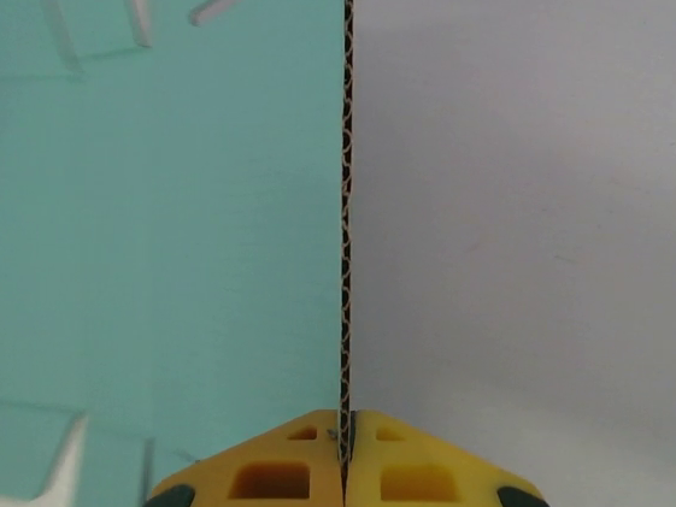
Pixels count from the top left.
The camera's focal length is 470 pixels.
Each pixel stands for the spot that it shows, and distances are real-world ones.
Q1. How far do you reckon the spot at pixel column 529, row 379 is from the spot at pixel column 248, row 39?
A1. 17.0 centimeters.

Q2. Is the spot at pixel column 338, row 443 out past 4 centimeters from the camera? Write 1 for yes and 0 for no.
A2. 1

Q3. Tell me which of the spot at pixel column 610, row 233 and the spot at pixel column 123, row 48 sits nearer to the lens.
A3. The spot at pixel column 610, row 233.

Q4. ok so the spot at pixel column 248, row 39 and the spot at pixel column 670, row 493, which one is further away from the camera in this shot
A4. The spot at pixel column 248, row 39.

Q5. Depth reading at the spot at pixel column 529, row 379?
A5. 15.7 centimeters.

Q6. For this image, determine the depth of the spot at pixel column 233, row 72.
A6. 19.1 centimeters.

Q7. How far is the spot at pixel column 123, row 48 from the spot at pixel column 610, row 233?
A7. 20.8 centimeters.

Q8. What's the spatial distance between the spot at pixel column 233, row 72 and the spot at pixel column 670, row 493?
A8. 21.3 centimeters.

